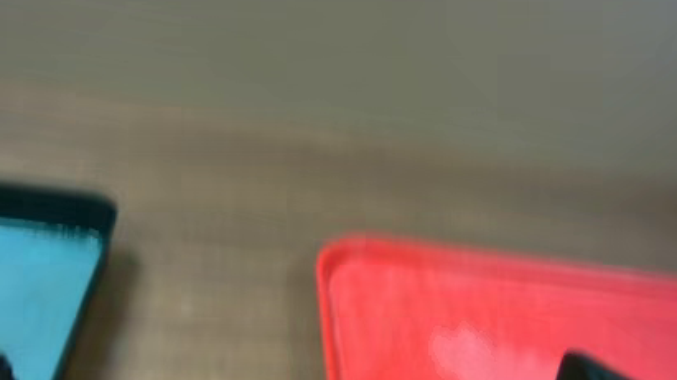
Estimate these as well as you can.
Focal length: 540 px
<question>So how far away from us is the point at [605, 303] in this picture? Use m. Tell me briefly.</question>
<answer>Measured from the camera, the point at [605, 303] is 0.461 meters away.</answer>
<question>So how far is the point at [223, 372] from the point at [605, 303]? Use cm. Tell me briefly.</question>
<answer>From the point at [223, 372] to the point at [605, 303] it is 32.4 centimeters.</answer>
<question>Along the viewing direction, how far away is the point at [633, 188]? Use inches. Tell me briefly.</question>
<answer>The point at [633, 188] sits 27.1 inches from the camera.</answer>
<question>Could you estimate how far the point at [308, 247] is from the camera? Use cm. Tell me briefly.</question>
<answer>The range from the camera to the point at [308, 247] is 43.3 centimeters.</answer>
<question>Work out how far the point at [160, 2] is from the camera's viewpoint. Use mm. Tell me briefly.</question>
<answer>The camera sees the point at [160, 2] at a depth of 529 millimeters.</answer>
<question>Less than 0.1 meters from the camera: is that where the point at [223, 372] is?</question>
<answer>No.</answer>
